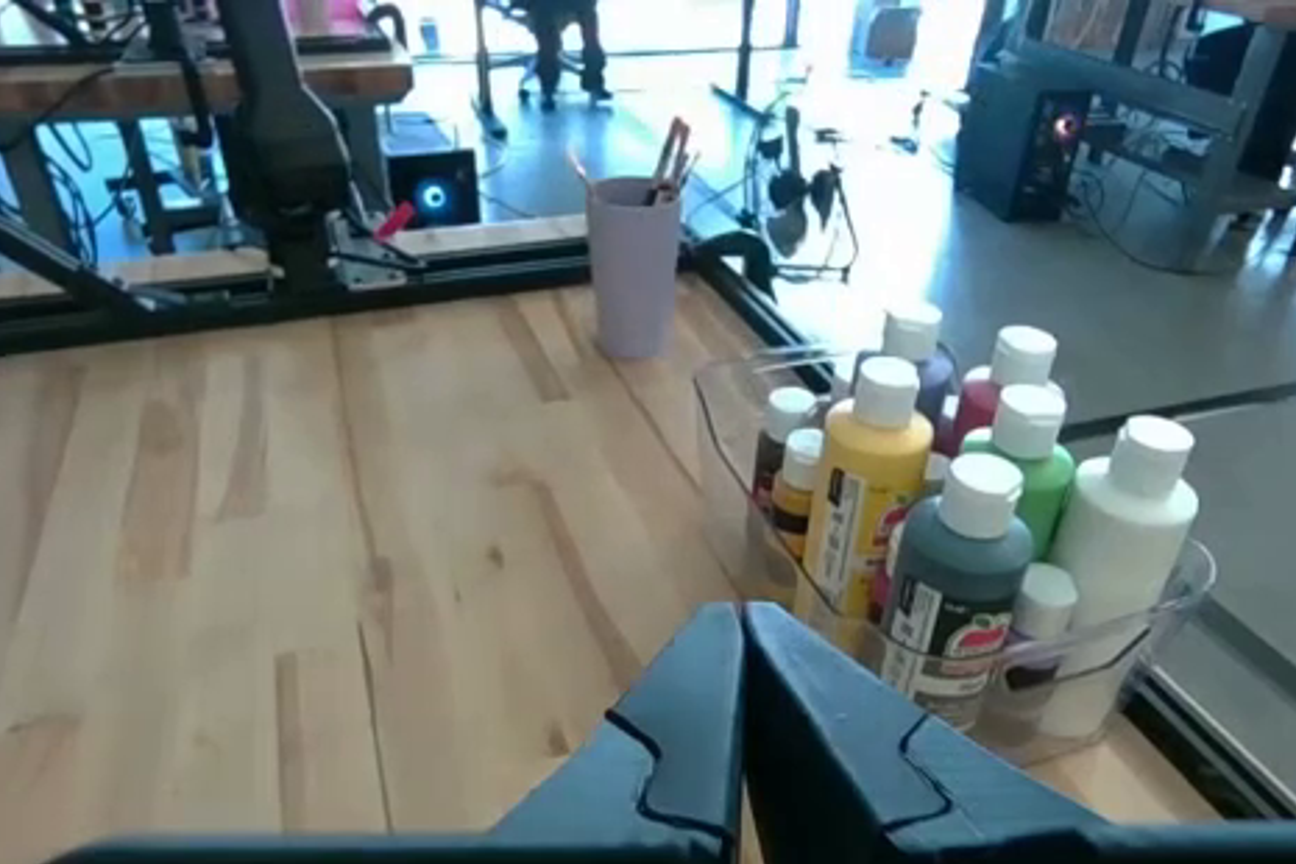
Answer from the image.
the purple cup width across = 2.6 inches
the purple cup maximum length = 5.5 inches
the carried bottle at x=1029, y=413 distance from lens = 14.6 inches
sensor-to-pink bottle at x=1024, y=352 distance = 16.5 inches
